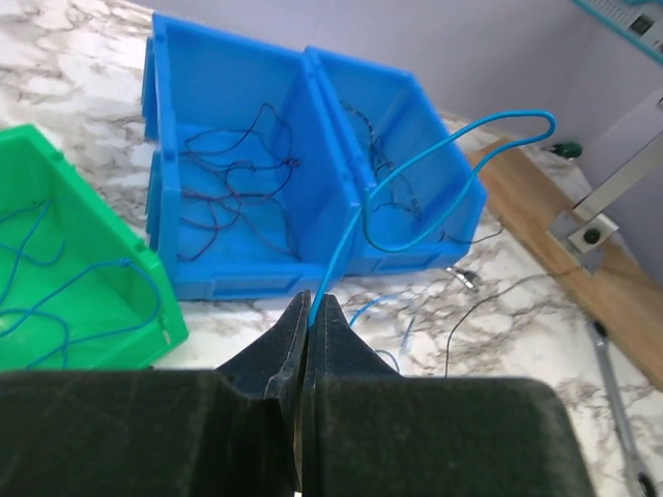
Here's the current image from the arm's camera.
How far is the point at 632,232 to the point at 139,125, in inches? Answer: 34.5 inches
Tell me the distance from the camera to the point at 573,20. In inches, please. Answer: 25.7 inches
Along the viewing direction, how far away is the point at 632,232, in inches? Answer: 31.1 inches
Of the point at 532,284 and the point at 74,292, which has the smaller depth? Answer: the point at 74,292
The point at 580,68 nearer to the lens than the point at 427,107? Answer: no
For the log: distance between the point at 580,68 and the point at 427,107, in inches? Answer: 17.8 inches
